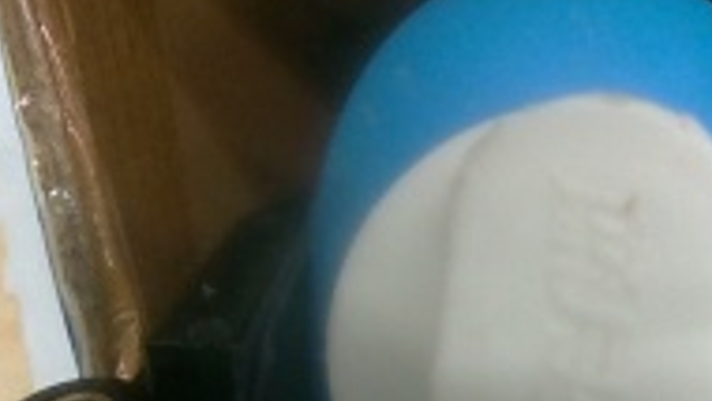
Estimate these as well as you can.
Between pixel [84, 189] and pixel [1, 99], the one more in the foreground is pixel [84, 189].
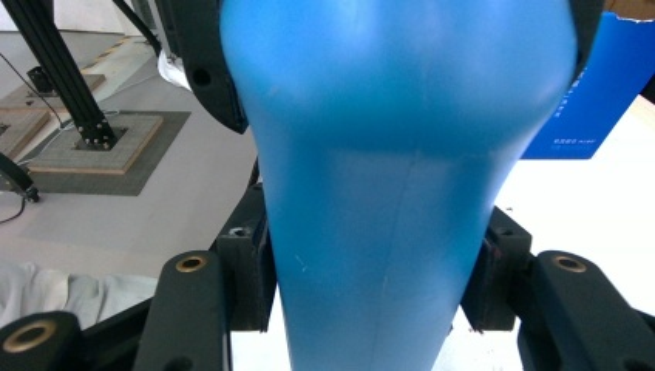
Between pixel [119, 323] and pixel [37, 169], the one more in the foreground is pixel [119, 323].
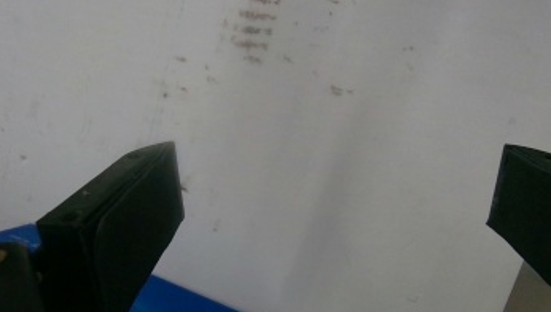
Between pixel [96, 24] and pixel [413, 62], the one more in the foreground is pixel [413, 62].
